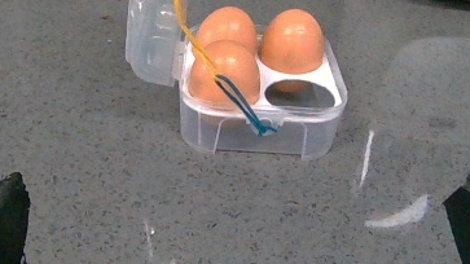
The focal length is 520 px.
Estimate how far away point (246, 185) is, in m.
0.29
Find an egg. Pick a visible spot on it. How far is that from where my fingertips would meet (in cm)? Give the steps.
Where the fingertips would meet: pixel (237, 193), depth ≈ 10.2 cm
Egg: pixel (228, 23), depth ≈ 33.3 cm
Ahead = object depth − fingertip depth = 33.3 − 10.2 = 23.1 cm
Right of the fingertips ≈ 1.4 cm
Down from the fingertips ≈ -6.1 cm
Total distance = √(ahead² + right² + down²) = √(23.1² + 1.4² + (-6.1)²) = 23.9 cm
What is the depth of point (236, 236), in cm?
26.1
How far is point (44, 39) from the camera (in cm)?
42.3
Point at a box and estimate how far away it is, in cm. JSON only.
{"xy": [306, 115], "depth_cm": 29.5}
